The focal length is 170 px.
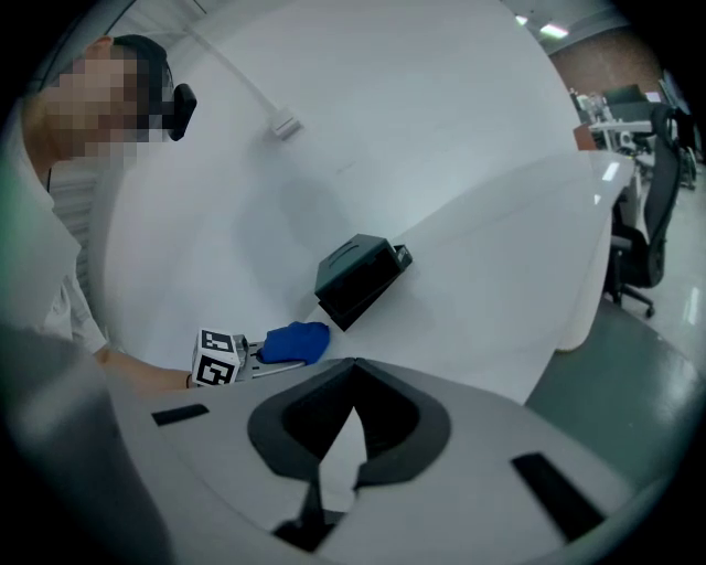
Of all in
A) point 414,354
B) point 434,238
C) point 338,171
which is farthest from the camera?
point 338,171

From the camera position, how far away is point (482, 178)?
518 mm

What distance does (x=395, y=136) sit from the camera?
1.529ft

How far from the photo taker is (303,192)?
52.8cm

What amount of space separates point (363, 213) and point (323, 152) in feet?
0.827

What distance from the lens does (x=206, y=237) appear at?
0.557 metres

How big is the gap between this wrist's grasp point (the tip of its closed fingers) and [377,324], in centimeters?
18.7

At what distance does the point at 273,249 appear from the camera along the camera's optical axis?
597 millimetres

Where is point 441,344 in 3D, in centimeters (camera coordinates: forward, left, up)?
(18.5, -10.7, -8.0)

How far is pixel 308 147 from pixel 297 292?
0.548 m

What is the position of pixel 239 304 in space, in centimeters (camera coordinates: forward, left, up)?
(67.9, 52.8, -11.1)

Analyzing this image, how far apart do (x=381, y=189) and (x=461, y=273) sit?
42.3cm

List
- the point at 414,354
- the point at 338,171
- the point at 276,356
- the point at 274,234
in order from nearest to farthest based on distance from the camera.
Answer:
the point at 414,354 → the point at 276,356 → the point at 338,171 → the point at 274,234

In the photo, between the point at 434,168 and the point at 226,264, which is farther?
the point at 226,264

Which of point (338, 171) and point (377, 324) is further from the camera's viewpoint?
point (338, 171)

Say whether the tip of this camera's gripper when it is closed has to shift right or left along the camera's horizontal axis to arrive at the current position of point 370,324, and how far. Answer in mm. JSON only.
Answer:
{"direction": "right", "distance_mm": 35}

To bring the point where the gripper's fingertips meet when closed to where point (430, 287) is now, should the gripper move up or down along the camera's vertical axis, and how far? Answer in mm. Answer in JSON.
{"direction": "up", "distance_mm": 40}

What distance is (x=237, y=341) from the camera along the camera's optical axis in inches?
9.98

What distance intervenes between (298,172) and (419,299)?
552mm

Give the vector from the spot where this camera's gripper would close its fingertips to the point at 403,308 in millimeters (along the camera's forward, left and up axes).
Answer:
(175, -91, 3)

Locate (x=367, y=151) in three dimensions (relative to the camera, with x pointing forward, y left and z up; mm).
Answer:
(486, -44, 435)

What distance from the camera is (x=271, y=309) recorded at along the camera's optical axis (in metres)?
0.694

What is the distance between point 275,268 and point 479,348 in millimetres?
665

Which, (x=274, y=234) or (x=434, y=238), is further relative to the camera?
(x=274, y=234)

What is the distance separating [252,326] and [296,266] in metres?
0.402

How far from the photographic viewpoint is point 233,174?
479mm

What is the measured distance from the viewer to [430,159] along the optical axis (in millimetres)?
497
